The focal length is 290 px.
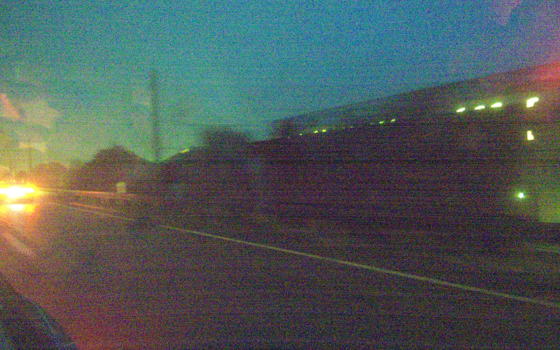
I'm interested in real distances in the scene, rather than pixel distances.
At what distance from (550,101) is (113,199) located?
1624 cm

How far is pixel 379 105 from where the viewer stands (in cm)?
693

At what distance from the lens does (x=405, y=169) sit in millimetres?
5847

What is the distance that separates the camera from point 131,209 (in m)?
13.5

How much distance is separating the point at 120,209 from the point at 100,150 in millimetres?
6523

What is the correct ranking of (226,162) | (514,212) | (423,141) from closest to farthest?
(514,212), (423,141), (226,162)

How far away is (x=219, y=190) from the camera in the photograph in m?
9.73

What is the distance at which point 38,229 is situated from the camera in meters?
8.96

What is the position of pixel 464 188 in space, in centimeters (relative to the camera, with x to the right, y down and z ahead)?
(333, 25, 514)

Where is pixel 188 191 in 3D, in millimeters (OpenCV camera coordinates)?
(-3262, 635, 10909)

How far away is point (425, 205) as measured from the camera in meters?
5.56

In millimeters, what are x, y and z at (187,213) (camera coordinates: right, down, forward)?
(-3134, 1390, 10401)

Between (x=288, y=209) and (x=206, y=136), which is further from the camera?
(x=206, y=136)

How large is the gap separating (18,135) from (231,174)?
6026 mm

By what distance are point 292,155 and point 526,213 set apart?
485cm

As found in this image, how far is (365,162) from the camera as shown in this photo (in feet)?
20.9

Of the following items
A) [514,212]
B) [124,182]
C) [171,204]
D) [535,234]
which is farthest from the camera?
[124,182]

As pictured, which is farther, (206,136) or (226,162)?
(206,136)

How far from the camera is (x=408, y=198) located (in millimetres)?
5824

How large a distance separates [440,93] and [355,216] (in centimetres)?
278

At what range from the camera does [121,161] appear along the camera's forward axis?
1693cm

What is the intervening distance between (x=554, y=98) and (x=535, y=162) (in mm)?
973

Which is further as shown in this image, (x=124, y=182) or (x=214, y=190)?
(x=124, y=182)
